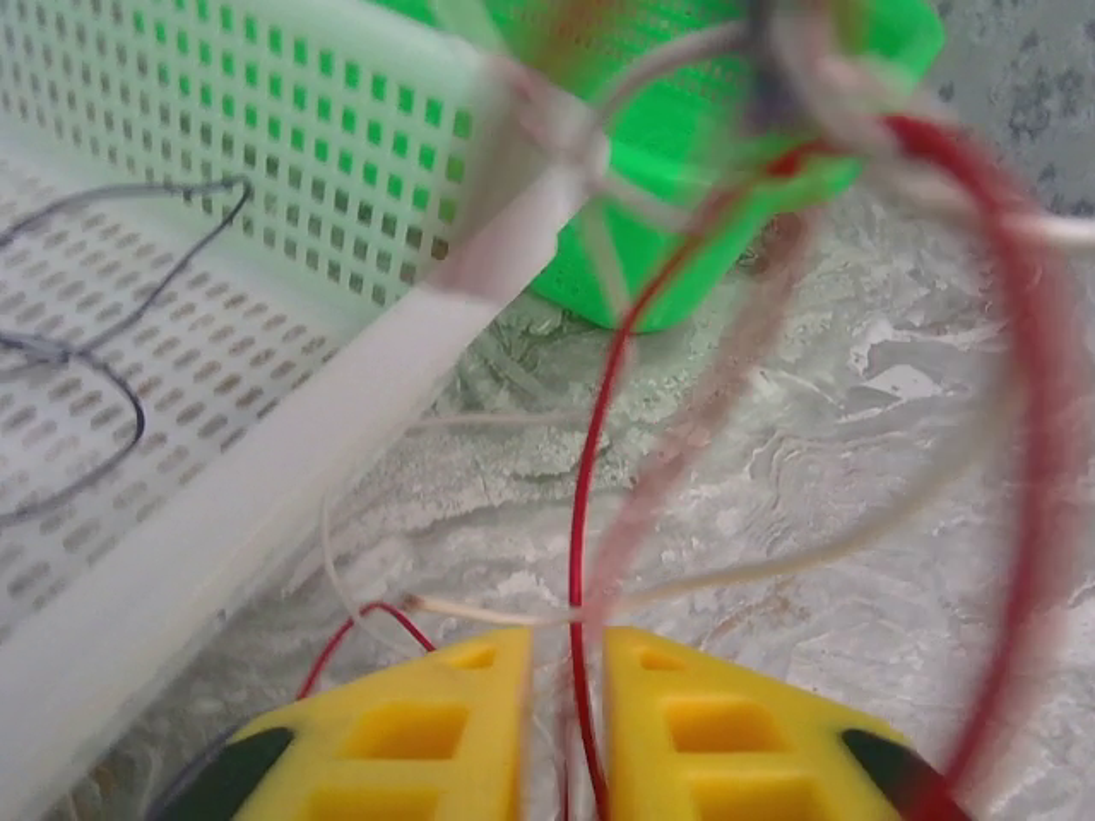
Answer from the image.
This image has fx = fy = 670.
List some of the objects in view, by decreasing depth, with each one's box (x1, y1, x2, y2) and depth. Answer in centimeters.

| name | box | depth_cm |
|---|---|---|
| green plastic basket | [378, 0, 944, 332] | 38.3 |
| white wire | [407, 381, 1018, 628] | 27.3 |
| white plastic basket | [0, 0, 582, 821] | 24.9 |
| black wire | [0, 176, 253, 529] | 22.7 |
| white wire | [578, 200, 631, 322] | 22.7 |
| white wire | [318, 494, 416, 659] | 19.6 |

